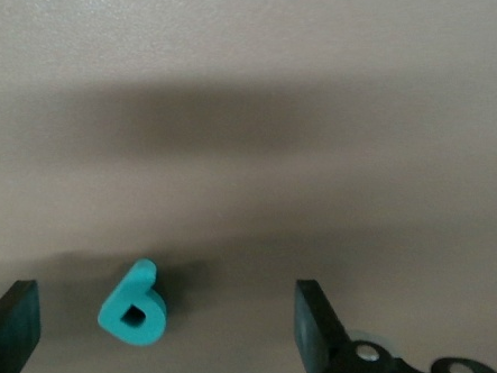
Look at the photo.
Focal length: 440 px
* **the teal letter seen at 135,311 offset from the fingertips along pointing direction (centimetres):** 1.6
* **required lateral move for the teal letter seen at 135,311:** left
